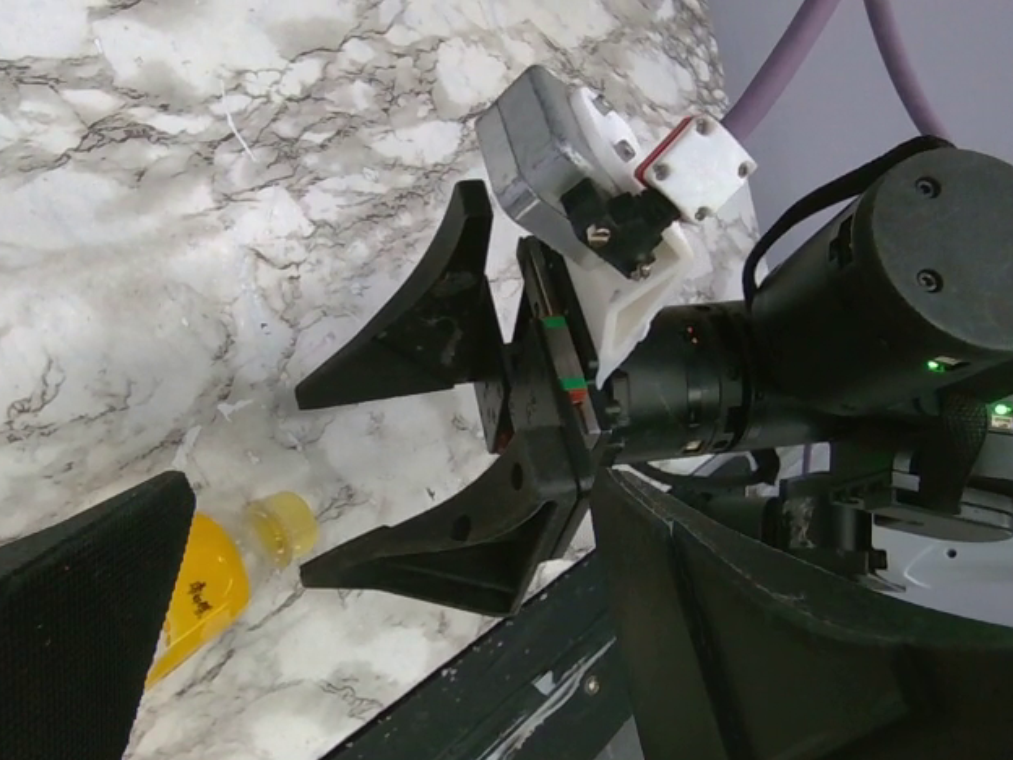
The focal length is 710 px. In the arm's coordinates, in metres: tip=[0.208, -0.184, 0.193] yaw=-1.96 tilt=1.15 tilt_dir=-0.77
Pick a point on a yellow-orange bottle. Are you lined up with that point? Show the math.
Yellow-orange bottle: at (232, 557)
Spot straight below the gripper: (113, 489)
Gap right in the picture ≈ 0.031 m
Gap up in the picture ≈ -0.026 m
Picture right, in the arm's axes = (cos(yaw), sin(yaw)) = (cos(-1.96), sin(-1.96)) = (-0.379, -0.925)
Picture up, in the arm's axes = (-sin(yaw), cos(yaw)) = (0.925, -0.379)
Move = gap right · picture right + gap up · picture up = 0.031 · (-0.379, -0.925) + (-0.026) · (0.925, -0.379) = (-0.036, -0.019) m
Goal = tip + move = (0.208, -0.184) + (-0.036, -0.019) = (0.172, -0.203) m
Length of the move = √((-0.036)² + (-0.019)²) = 0.041 m
Lined up (within 0.02 m)? 0.041 ≥ 0.02, so no
